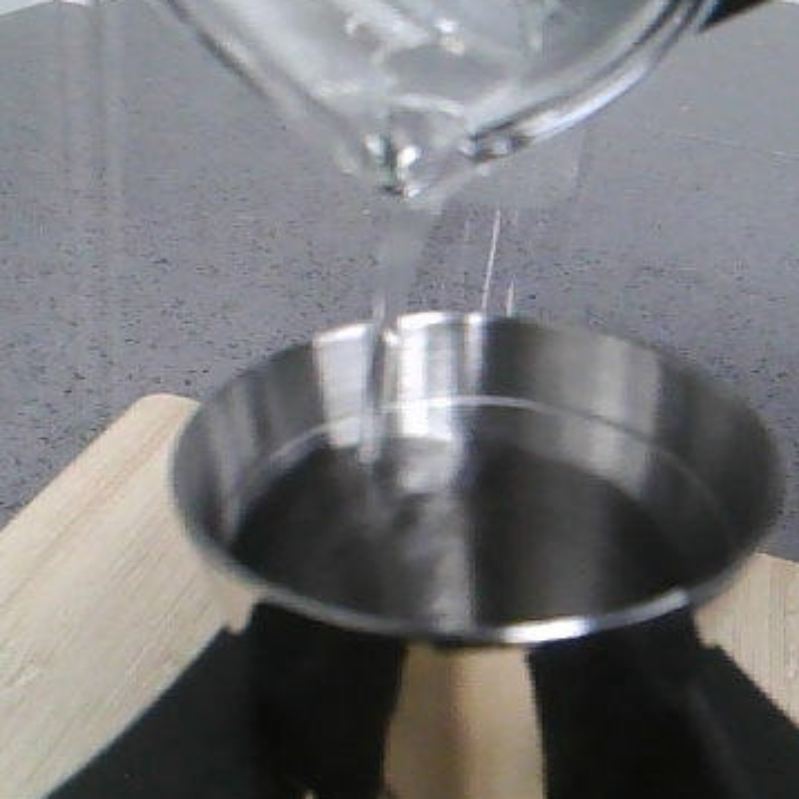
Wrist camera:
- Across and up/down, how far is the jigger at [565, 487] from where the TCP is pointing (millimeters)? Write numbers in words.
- right by ten millimetres, then up by twenty-two millimetres
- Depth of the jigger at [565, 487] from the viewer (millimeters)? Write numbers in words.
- one hundred five millimetres
